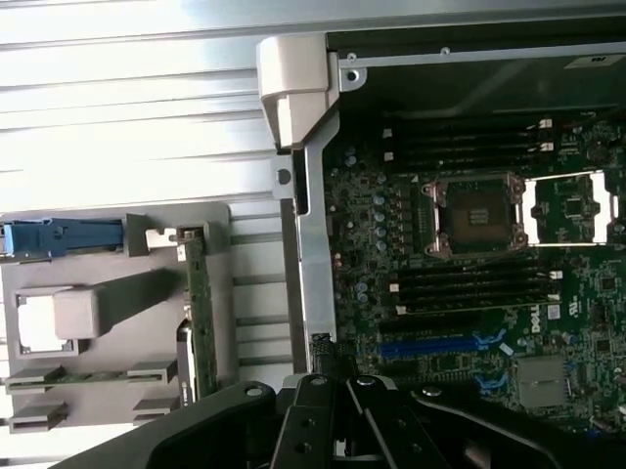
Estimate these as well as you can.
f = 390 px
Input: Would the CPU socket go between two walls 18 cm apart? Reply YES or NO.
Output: YES
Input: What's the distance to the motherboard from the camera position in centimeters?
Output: That's 35.3 cm.
